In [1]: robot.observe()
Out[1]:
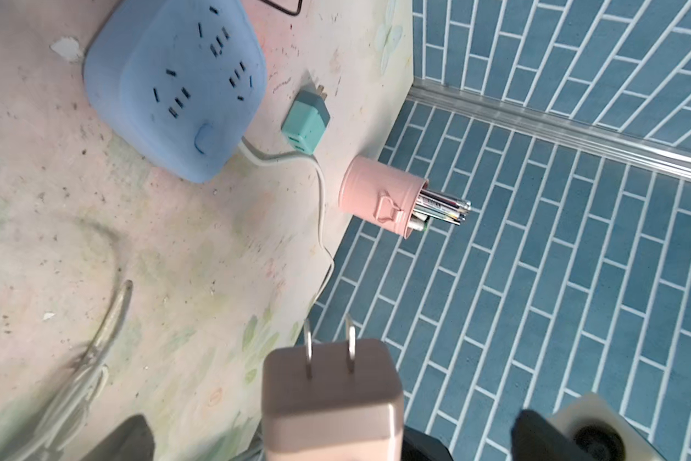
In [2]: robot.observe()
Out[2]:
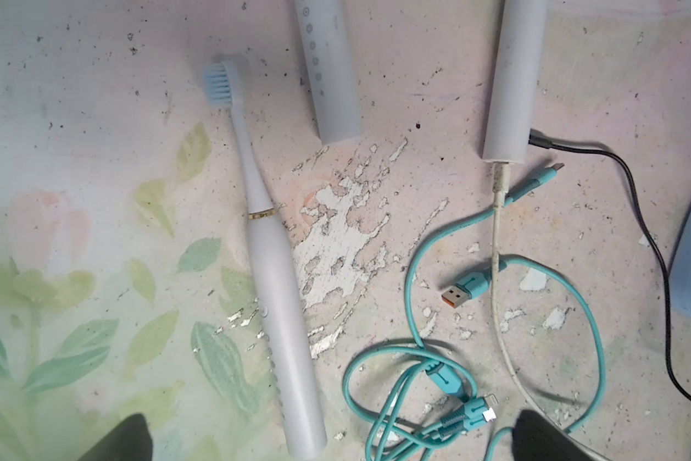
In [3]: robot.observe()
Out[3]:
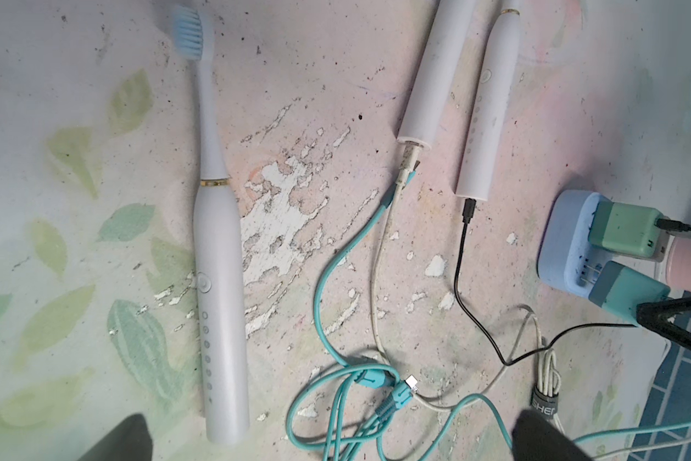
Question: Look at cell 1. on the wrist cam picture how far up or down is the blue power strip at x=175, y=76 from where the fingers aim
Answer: up: 0.058 m

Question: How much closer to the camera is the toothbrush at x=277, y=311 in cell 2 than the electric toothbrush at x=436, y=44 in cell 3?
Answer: 0.051 m

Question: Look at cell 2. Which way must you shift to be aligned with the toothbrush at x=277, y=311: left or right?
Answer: left

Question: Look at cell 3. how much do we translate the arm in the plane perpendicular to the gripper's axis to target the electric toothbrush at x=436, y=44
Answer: right: 0.073 m, up: 0.068 m

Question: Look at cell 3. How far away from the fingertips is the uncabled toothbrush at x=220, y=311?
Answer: about 0.111 m

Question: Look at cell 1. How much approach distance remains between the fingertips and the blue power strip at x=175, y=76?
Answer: about 0.140 m

